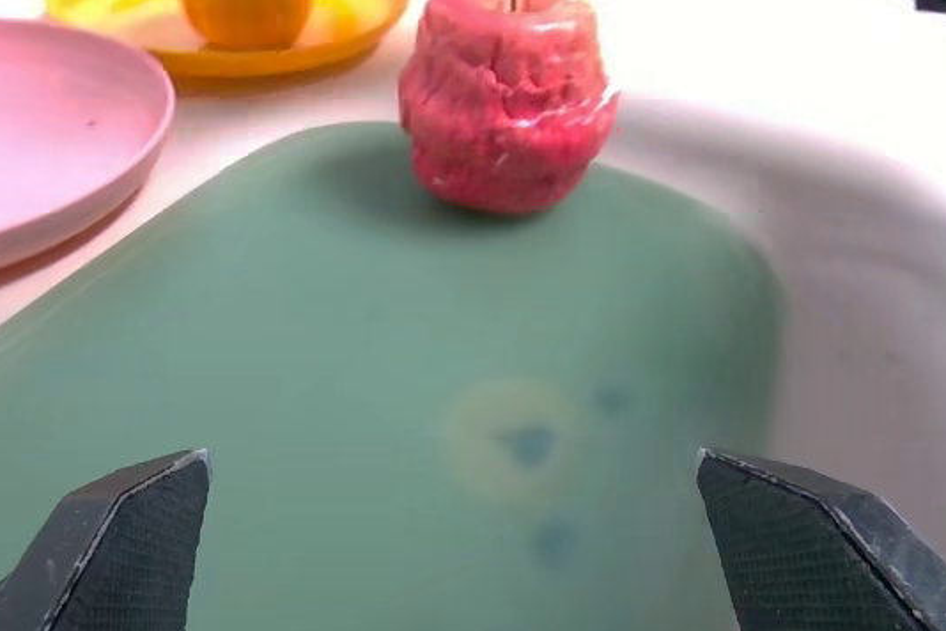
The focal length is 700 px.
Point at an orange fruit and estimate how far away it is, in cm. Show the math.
Location: (234, 16)
Endpoints: (188, 18), (307, 18)
Span in the image = 307 - 188 = 119 px
Actual span ~ 5.9 cm
Depth = focal length * actual span / span in the image = 700 * 5.9 / 119 = 34.7 cm
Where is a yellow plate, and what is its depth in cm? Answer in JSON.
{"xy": [351, 16], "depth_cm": 38.9}
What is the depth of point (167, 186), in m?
0.273
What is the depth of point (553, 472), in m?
0.179
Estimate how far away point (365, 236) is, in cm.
25.1
